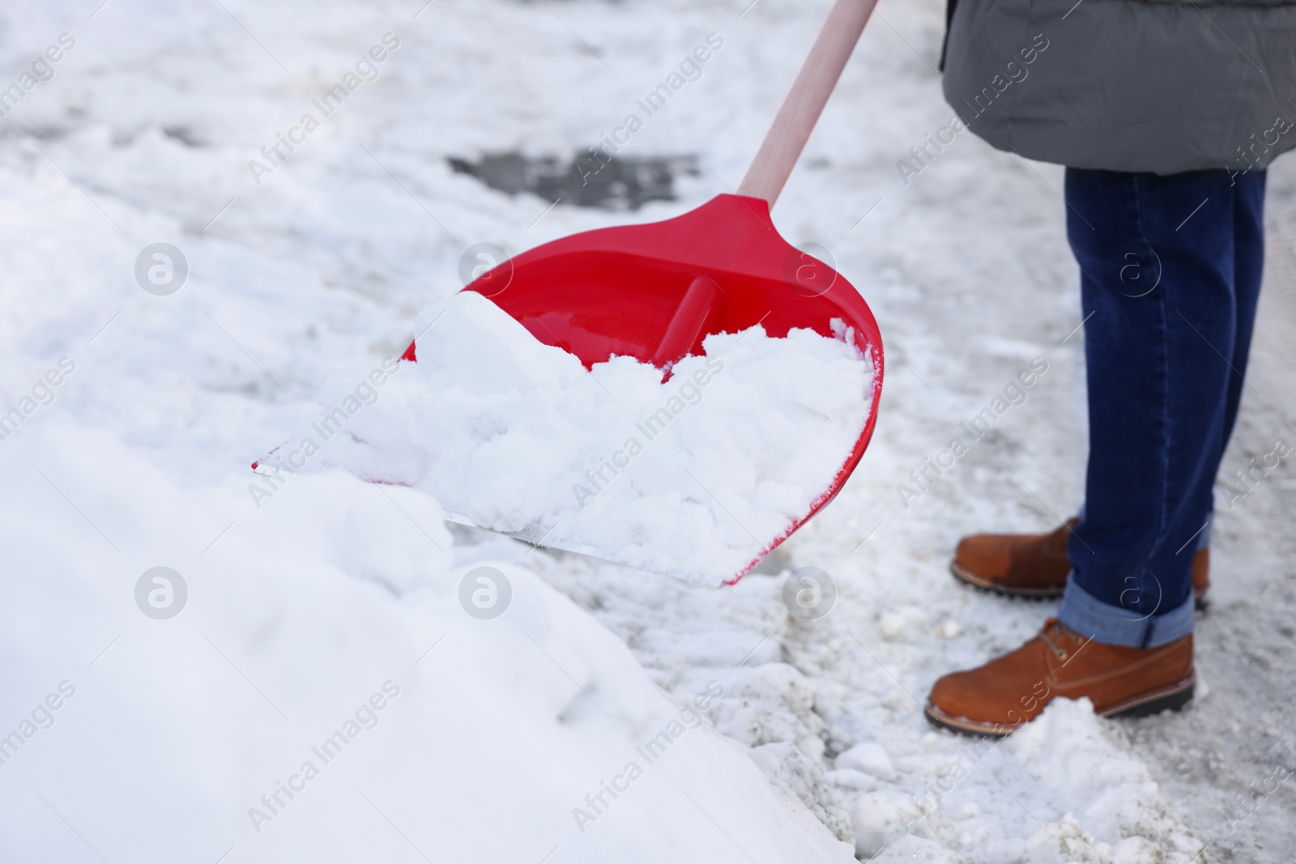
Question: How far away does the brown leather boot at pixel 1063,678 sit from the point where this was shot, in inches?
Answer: 46.5 in

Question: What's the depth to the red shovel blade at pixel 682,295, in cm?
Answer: 111.8 cm

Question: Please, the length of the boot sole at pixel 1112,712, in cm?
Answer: 26.7 cm

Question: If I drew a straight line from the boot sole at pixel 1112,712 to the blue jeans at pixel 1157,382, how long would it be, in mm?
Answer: 342 mm

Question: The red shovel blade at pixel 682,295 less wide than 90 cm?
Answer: yes

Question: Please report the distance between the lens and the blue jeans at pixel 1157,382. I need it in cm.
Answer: 108.6 cm

